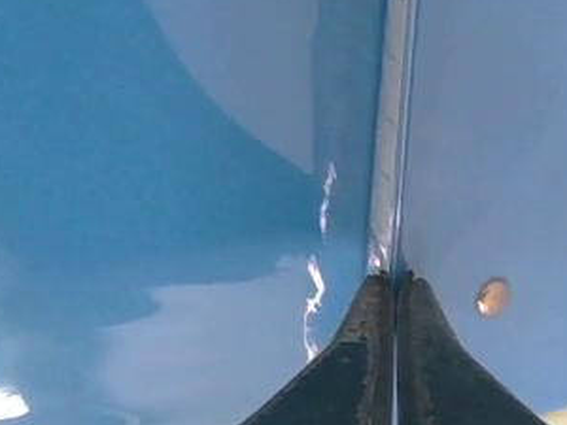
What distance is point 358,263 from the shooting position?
0.161 meters

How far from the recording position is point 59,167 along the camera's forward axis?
141 mm

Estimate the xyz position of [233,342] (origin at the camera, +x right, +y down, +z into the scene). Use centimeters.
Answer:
(-0.9, 2.5, 16.2)

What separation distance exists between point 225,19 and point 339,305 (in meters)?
0.061

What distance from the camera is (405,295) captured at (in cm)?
12.9

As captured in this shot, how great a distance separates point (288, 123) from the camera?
0.146 metres

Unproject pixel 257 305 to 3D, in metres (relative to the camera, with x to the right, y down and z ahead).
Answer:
(-0.004, 0.018, 0.160)

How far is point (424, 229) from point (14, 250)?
0.074 meters

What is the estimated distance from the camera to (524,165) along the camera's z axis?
0.159 metres

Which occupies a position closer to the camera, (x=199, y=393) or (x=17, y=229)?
(x=17, y=229)

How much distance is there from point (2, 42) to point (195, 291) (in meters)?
0.055

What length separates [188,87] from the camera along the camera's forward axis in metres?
0.140

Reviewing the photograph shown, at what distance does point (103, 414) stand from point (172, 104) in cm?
6.3

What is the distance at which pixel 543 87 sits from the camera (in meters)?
0.153

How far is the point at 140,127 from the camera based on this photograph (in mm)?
141

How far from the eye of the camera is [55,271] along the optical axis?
0.488 ft

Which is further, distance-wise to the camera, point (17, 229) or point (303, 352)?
point (303, 352)

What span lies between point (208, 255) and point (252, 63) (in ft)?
0.121

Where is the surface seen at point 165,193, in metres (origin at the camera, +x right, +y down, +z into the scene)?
(-0.020, -0.003, 0.147)

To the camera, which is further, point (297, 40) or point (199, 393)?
point (199, 393)
